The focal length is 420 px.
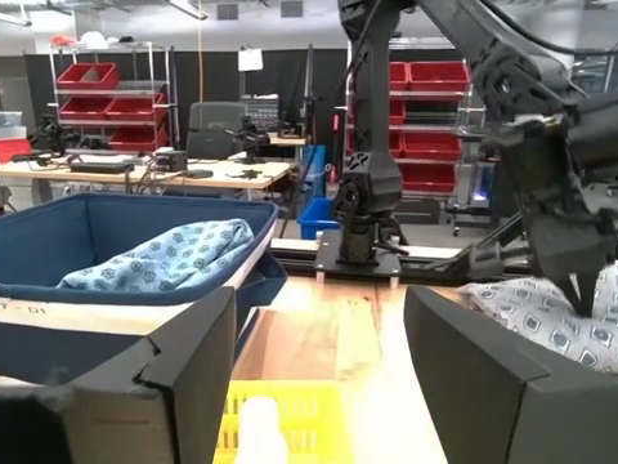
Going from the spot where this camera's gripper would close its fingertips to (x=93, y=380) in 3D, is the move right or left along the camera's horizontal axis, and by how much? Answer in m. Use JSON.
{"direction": "left", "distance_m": 0.034}

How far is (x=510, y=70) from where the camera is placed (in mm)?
407

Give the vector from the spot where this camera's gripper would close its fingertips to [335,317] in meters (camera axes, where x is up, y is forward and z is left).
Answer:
(-0.087, 0.414, -0.030)

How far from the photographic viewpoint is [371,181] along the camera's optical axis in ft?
1.876

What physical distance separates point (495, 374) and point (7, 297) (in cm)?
30.8

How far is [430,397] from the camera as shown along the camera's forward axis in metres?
0.092

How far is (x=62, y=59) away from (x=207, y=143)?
2844 millimetres

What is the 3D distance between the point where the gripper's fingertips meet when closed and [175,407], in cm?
5.2

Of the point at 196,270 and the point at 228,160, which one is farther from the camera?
the point at 228,160

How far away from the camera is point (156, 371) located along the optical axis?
6.2cm

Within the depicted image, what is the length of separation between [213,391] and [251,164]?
88.66 inches

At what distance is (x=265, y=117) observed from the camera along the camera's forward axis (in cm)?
354.8

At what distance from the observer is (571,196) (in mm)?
401

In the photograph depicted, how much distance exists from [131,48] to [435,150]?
2.988m

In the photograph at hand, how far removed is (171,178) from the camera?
180.0cm

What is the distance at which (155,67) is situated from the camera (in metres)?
3.864

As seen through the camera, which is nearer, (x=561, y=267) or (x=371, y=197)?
(x=561, y=267)

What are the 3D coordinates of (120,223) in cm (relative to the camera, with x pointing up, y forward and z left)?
(1.1, 53.8, 25.2)

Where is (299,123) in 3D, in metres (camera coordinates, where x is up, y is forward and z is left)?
(0.972, 3.740, 0.095)

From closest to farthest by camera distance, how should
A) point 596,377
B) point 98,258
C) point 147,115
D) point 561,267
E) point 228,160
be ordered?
point 596,377 → point 561,267 → point 98,258 → point 228,160 → point 147,115

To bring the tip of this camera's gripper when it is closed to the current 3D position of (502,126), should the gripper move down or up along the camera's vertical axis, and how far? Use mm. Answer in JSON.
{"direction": "up", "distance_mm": 122}

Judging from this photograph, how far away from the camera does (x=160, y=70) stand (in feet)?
12.676

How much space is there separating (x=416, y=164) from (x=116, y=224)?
3.532m

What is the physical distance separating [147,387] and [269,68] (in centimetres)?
395.5

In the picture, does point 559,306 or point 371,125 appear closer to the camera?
point 559,306

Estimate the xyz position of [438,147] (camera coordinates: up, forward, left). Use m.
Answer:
(0.736, 3.733, -1.121)

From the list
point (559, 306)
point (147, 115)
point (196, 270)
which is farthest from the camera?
point (147, 115)
